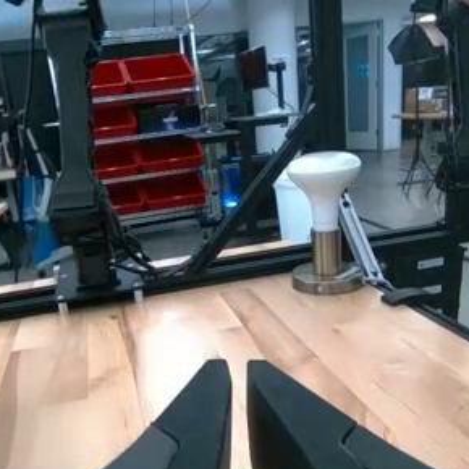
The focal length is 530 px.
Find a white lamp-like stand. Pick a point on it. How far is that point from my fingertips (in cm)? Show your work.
Where the fingertips would meet: at (242, 388), depth ≈ 11.0 cm
White lamp-like stand: at (324, 170), depth ≈ 64.2 cm
Forward = object depth - fingertip depth = 64.2 - 11.0 = 53.2 cm
Right of the fingertips ≈ 15.0 cm
Down from the fingertips ≈ -17.4 cm
Total distance = √(forward² + right² + down²) = √(53.2² + 15.0² + (-17.4)²) = 57.9 cm
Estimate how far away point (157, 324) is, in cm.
66.5
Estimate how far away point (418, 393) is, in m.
0.45
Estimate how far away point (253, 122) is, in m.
3.71
